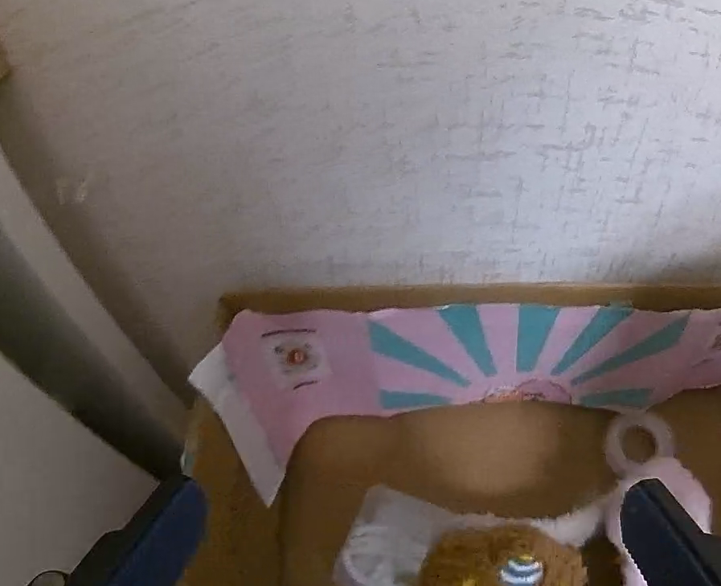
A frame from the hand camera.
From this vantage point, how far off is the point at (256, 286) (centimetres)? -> 22.5 centimetres
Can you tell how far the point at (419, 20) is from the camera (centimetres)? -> 13.9 centimetres
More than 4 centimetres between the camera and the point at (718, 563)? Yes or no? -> Yes
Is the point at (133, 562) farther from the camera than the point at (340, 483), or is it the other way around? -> The point at (340, 483)
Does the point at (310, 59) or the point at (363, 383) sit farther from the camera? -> The point at (363, 383)
